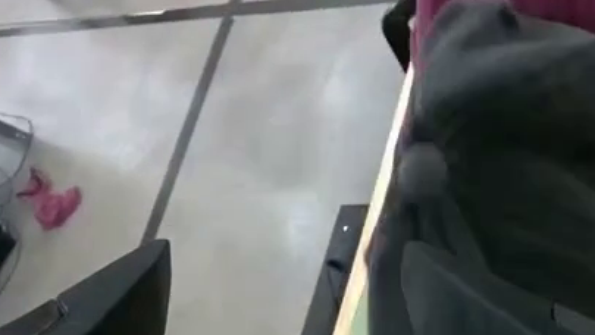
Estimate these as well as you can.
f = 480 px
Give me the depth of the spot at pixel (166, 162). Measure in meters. 2.033m
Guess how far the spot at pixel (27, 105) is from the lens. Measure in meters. 2.871m
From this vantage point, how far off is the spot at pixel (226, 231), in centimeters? 173.6cm
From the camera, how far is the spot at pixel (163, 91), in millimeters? 2220mm
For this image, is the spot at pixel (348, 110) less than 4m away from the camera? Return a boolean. true
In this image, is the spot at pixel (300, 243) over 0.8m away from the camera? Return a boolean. true
